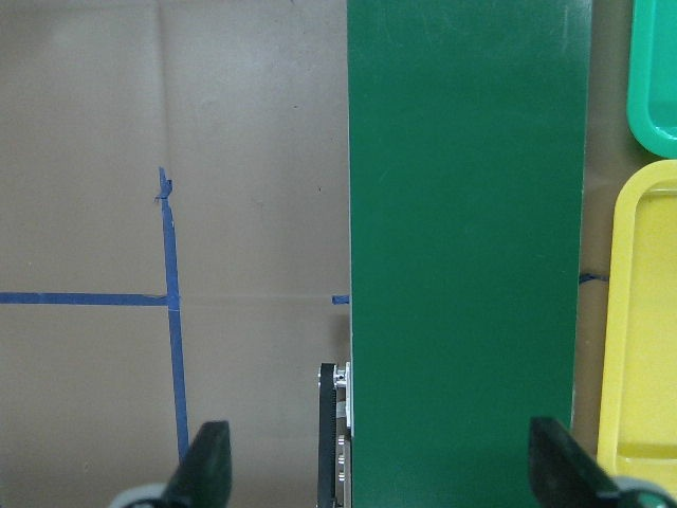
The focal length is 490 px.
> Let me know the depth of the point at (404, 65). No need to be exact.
About 31 cm.
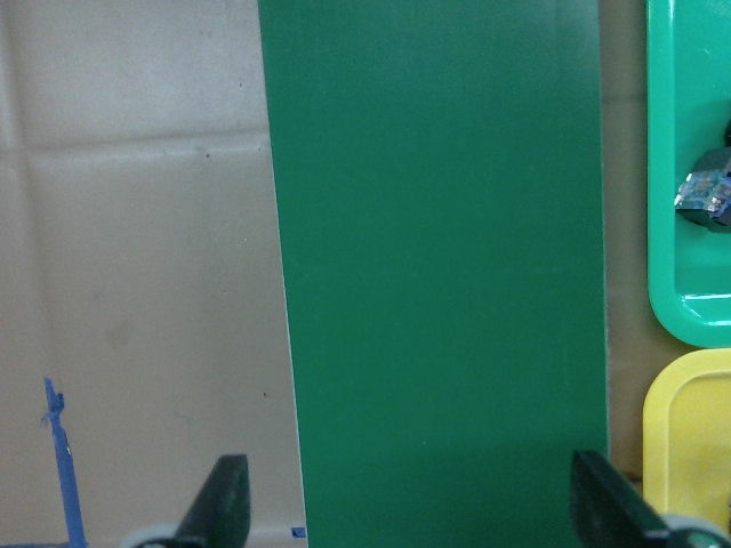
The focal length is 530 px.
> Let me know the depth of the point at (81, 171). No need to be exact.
About 31 cm.
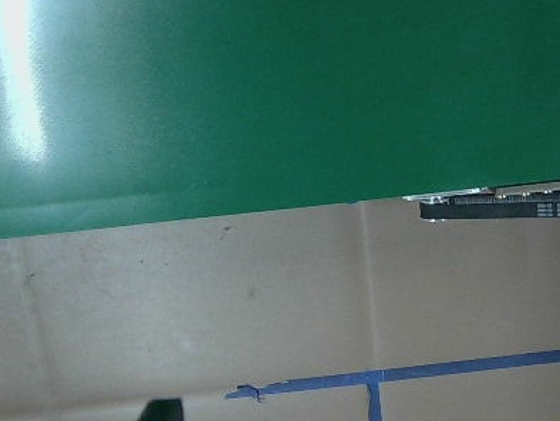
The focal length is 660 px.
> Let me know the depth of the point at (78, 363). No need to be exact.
About 52 cm.
